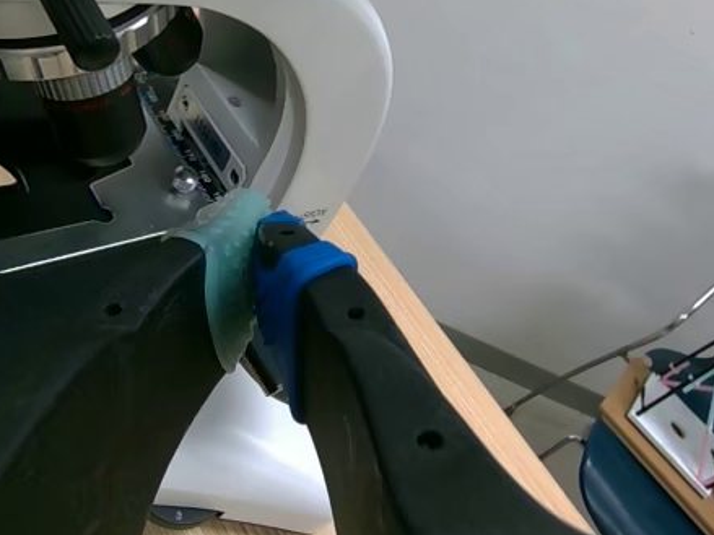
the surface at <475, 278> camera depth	54 inches.
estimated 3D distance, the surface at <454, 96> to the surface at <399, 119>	4 inches.
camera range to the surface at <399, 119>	43 inches.
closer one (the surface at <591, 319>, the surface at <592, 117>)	The surface at <592, 117>.
